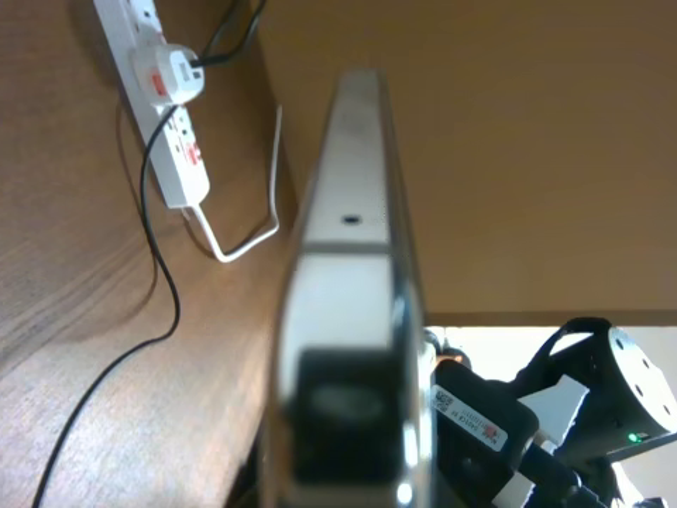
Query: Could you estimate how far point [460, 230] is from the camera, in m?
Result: I'd say 0.832 m.
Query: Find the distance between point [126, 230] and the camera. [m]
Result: Around 0.417 m.
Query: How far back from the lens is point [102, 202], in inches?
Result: About 15.4 in.
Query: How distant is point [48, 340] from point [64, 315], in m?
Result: I'd say 0.022 m.
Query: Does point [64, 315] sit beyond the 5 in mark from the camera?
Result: Yep
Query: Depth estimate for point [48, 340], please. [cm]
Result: The depth is 32.7 cm.
